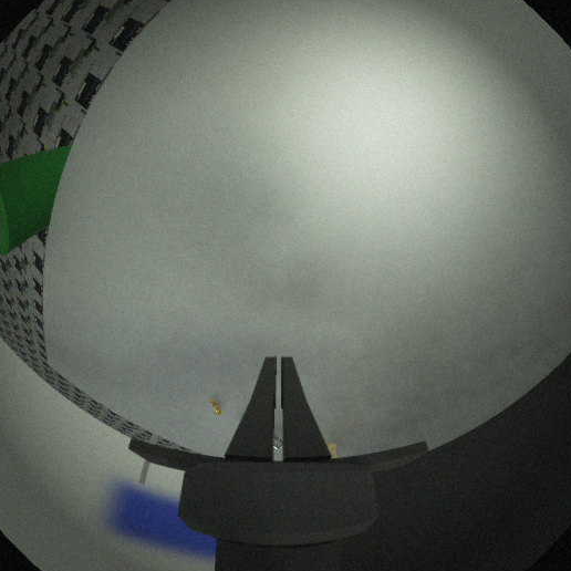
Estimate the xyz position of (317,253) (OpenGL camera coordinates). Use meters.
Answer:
(0.017, 0.017, -0.126)

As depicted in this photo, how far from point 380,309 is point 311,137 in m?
0.113

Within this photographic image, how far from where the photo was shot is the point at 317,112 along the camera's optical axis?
8.5 centimetres

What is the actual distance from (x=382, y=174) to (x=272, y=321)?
0.112 m

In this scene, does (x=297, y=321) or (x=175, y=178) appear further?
(x=297, y=321)

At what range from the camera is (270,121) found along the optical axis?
88 millimetres

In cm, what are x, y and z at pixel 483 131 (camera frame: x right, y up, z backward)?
(11.4, 8.9, -7.7)

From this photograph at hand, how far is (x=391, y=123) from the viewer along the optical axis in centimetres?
8.5

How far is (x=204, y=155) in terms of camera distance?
0.317 ft

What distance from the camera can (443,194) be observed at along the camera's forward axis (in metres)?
0.103

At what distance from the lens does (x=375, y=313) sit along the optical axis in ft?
0.492

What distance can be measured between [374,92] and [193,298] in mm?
158

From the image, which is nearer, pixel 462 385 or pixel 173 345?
pixel 173 345

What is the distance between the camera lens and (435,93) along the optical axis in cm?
7.2

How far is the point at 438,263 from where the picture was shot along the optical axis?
0.127 m

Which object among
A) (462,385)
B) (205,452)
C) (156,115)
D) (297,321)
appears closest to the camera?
(156,115)

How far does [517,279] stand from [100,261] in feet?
1.102

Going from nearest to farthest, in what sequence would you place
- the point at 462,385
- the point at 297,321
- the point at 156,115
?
the point at 156,115 → the point at 297,321 → the point at 462,385

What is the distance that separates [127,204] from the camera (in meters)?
0.108

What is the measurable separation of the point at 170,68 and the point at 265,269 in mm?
125

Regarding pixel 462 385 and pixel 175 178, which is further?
pixel 462 385

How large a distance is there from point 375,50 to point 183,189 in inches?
4.81

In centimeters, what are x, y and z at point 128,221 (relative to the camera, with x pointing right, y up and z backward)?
(-9.4, 3.8, -11.4)
